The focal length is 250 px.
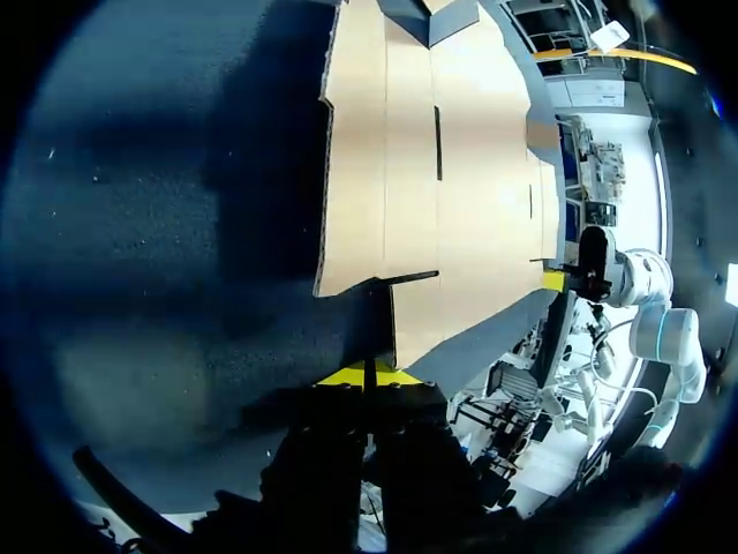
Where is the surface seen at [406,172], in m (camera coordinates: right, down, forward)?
(0.015, -0.040, 0.094)

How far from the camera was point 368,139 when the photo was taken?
0.078 m

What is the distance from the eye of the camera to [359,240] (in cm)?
8.2

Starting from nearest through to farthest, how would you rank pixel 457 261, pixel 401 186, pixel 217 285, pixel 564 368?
pixel 217 285
pixel 401 186
pixel 457 261
pixel 564 368

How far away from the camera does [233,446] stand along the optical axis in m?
0.066

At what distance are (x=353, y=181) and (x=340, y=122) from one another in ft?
0.071

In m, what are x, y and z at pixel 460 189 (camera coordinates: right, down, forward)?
(0.051, -0.046, 0.127)

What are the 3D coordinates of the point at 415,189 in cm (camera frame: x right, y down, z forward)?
(1.9, -3.5, 9.9)

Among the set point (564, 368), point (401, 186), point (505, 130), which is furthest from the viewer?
point (564, 368)

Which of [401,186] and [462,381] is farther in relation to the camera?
[462,381]

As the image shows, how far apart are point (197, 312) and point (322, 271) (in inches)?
1.68

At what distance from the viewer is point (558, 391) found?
1.297 m

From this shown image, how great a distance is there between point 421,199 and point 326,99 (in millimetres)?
57

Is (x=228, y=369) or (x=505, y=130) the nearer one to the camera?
(x=228, y=369)

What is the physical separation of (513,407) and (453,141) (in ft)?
15.052

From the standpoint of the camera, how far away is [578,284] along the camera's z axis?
25.3 centimetres

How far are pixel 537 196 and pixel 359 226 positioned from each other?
0.270m

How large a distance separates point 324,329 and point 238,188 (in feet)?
0.190

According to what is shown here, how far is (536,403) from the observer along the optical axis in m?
1.332

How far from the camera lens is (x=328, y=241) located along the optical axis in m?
0.077

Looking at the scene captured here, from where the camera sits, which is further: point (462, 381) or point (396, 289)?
point (462, 381)

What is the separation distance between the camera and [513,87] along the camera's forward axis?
189 millimetres

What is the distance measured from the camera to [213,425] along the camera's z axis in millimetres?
61
